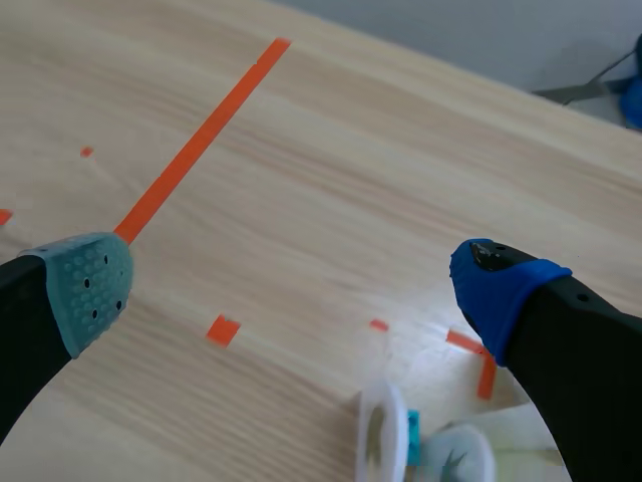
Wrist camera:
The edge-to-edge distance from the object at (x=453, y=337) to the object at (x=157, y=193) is 10.4 inches.
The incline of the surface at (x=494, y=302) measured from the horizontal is 83°.
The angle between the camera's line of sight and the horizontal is 63°.
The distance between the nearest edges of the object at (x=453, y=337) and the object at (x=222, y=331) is 6.4 inches.
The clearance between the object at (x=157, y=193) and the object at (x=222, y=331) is 4.0 inches.
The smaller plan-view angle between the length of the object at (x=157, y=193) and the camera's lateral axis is 65°.
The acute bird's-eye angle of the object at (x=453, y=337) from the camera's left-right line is 22°.
